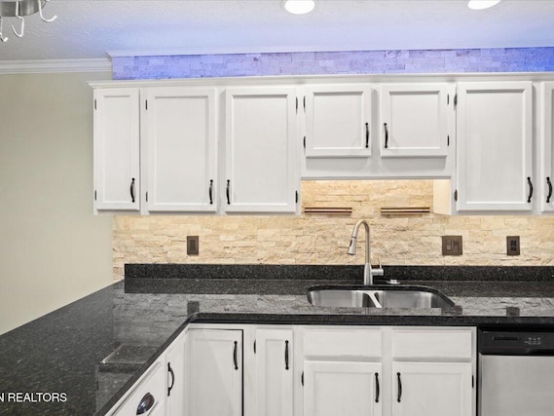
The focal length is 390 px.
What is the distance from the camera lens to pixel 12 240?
2747 millimetres

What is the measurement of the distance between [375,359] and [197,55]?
210 cm

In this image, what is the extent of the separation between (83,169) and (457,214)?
2389 millimetres

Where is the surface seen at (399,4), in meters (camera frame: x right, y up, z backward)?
(0.61, 1.01, -1.93)

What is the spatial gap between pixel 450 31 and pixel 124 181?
206 cm

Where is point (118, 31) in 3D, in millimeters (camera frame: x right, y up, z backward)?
(-913, 1016, -2288)

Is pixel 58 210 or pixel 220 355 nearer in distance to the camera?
pixel 220 355

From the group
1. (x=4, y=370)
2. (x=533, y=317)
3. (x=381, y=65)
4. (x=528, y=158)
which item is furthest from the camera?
(x=381, y=65)

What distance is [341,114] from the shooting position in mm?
2171

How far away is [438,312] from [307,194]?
107cm

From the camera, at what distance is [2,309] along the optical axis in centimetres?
276

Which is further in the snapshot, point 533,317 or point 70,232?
point 70,232

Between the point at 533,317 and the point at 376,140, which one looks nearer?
the point at 533,317

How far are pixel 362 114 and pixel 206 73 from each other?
1.08 metres

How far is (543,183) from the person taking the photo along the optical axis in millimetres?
2082

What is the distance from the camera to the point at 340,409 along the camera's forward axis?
1804 mm

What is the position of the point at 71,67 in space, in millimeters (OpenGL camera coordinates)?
(-1381, 944, -2684)

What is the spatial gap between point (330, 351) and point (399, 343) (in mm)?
320

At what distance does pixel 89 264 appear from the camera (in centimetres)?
270

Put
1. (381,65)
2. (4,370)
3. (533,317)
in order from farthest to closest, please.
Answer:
(381,65) > (533,317) > (4,370)

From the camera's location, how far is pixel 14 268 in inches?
108

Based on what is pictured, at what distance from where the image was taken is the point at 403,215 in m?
2.47

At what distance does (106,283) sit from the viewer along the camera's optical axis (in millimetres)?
2683
